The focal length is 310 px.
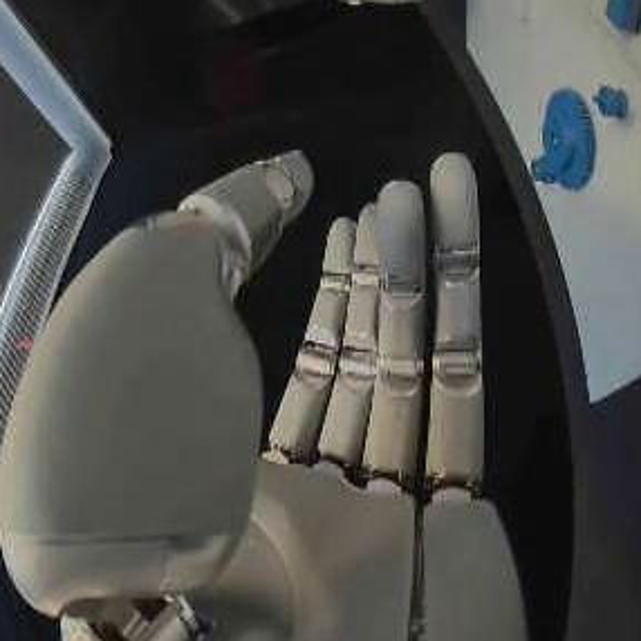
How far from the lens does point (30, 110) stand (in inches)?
40.62

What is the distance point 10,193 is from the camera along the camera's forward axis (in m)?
0.969

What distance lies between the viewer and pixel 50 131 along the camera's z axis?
1.186 meters

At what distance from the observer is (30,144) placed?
1060mm

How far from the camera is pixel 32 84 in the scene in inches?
39.96

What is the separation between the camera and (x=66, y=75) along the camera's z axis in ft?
4.053

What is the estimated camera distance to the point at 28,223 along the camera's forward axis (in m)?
1.084

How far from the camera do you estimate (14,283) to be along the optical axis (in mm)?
998

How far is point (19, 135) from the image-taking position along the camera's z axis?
984 mm
